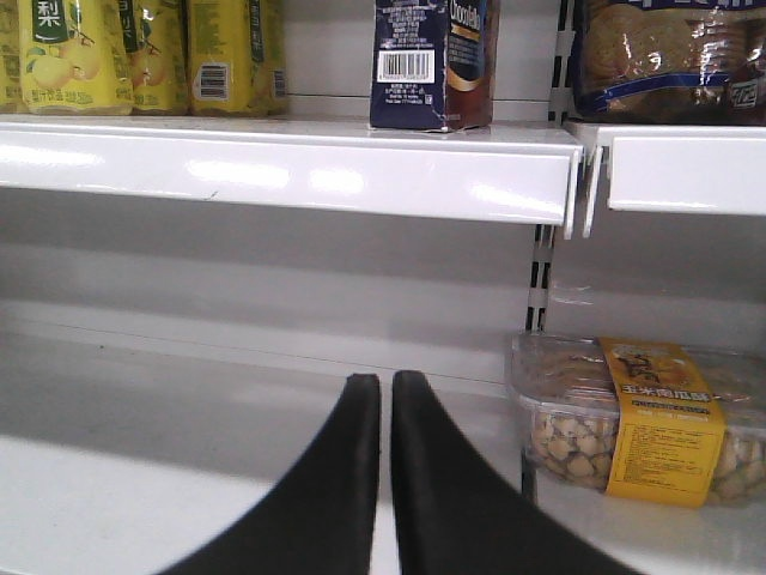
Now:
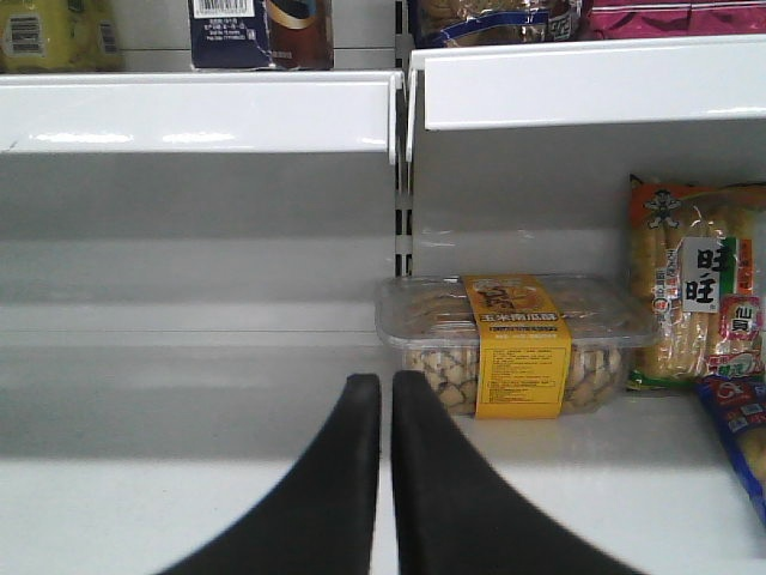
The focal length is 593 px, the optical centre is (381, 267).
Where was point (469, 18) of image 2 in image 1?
[637, 78]
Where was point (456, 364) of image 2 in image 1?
[590, 434]
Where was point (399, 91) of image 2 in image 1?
[580, 166]
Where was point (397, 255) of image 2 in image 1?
[530, 308]
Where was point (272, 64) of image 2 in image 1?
[444, 127]
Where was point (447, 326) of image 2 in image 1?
[583, 392]
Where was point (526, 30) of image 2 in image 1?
[699, 93]
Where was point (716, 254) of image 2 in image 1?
out of view
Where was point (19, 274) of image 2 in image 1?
[175, 289]
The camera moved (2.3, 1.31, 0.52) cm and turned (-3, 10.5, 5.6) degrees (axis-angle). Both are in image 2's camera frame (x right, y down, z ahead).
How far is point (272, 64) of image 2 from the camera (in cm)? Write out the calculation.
Match in image 1: (444, 127)
Lens distortion: small
Without the rotation = (444, 127) rotated by (3, -10.5, -5.6) degrees = (320, 94)
Disparity in x = 320 - 272 = 48 px
Pixels from centre = 320 - 381 = -61 px
Depth = (focal length * move right - pixels from centre * move ahead) / disparity = (593 * 2.3 - (-61) * 0.52) / 48 = (1363.9 - (-31.72)) / 48 = 1395.62 / 48 = 29.1 cm
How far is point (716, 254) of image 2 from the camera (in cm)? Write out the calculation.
Match in image 1: out of view, so can't triangulate
Depth by eye ≈ 54.5 cm
